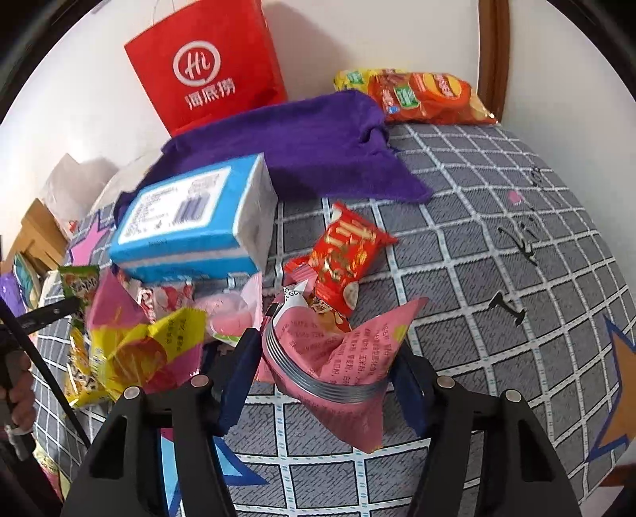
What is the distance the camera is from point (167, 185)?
0.621 feet

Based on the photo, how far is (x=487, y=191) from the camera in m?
0.197

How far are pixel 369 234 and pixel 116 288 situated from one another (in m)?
0.181

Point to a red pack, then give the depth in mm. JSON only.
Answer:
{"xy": [346, 254], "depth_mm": 159}

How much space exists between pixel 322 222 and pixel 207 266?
10.2 centimetres

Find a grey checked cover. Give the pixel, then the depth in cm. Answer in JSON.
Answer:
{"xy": [496, 207], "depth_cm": 18.4}

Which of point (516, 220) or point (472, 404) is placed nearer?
point (472, 404)

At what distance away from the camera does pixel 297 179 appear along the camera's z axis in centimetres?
21.0

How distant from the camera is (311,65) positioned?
36.4 cm

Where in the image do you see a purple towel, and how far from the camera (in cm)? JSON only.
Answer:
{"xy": [301, 146], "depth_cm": 28.1}

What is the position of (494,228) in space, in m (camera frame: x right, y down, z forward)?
(0.148, -0.036, 0.172)

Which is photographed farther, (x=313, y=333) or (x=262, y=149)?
(x=262, y=149)

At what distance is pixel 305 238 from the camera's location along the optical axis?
0.201 m

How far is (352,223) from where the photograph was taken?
169 millimetres

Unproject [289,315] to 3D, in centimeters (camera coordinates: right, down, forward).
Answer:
(-1.3, 1.8, 9.5)

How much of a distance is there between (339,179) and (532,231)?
0.190 metres

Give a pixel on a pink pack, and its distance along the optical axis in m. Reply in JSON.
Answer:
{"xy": [329, 350], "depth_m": 0.091}

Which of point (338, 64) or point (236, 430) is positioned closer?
point (236, 430)

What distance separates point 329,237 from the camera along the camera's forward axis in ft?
0.538

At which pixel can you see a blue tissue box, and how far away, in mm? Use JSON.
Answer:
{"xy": [186, 222], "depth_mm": 152}

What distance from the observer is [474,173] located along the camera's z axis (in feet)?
0.701

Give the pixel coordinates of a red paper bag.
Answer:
(207,67)

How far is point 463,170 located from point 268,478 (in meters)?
0.319
